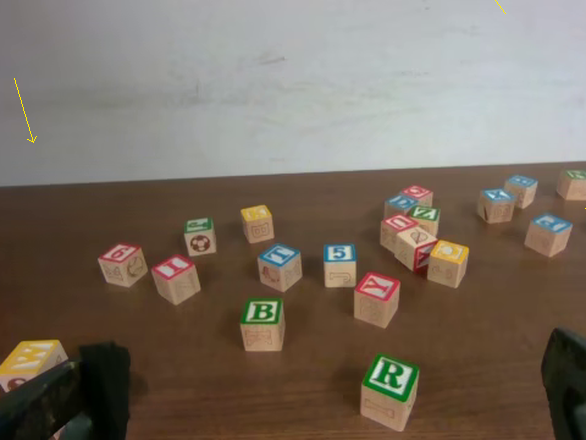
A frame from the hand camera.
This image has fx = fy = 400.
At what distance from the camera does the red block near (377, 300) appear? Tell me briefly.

Approximately 31.8 cm.

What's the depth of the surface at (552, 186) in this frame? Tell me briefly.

52.8 cm from the camera.

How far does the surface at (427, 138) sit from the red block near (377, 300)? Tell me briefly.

approx 35.9 cm

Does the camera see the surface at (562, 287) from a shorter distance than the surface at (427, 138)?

yes

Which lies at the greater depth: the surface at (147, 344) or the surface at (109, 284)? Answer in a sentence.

The surface at (109, 284) is farther.

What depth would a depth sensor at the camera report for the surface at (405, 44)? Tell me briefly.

Depth: 52.7 cm.

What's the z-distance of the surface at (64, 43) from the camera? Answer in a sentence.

The camera is 55.3 cm from the surface at (64, 43).

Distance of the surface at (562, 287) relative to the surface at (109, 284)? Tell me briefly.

Around 44.1 cm.

